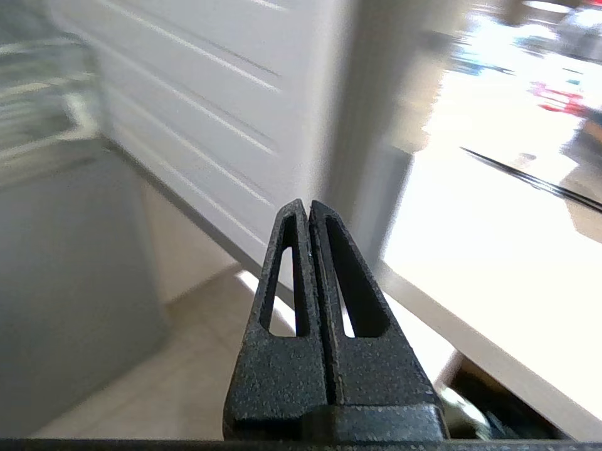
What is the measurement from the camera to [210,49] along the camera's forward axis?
1.203 feet

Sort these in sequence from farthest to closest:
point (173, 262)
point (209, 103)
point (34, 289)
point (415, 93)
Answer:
point (173, 262) > point (34, 289) > point (209, 103) > point (415, 93)

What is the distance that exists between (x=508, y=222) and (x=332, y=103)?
30.7 centimetres

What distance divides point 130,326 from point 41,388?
0.809 feet

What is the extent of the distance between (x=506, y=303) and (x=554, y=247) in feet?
0.377

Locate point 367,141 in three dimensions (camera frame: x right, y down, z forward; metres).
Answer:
(0.048, -0.063, 0.308)

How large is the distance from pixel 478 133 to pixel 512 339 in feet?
1.260

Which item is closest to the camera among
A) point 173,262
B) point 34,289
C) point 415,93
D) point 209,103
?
point 415,93

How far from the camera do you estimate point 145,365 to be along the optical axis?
1.199 m

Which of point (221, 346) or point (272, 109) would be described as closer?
point (272, 109)

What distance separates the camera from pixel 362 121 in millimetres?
297

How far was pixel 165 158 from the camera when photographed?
0.549 m

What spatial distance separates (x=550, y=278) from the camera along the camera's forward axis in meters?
0.432

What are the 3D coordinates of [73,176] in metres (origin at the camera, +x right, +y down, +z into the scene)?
(-0.424, -0.092, 0.723)

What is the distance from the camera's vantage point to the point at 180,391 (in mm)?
1150

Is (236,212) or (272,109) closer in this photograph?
(272,109)

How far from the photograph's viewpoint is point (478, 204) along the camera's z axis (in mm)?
518

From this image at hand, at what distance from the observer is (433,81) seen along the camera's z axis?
298 millimetres

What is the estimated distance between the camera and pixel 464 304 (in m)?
0.399

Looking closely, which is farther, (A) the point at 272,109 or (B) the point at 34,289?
(B) the point at 34,289

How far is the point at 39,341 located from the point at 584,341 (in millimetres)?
982

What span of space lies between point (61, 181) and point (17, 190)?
0.072m

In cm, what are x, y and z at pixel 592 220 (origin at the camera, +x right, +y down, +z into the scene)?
(34.7, -0.7, 50.9)
